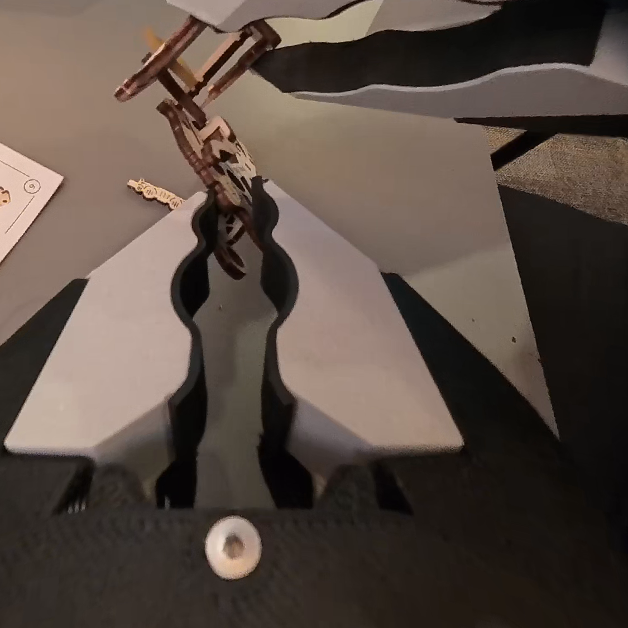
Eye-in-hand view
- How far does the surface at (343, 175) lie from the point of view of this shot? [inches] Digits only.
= 8.9
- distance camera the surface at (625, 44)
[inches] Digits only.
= 3.6
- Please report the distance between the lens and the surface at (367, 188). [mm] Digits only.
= 231
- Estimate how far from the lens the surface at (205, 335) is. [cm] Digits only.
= 18.3
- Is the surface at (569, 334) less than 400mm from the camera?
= yep
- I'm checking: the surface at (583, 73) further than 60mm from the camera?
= yep
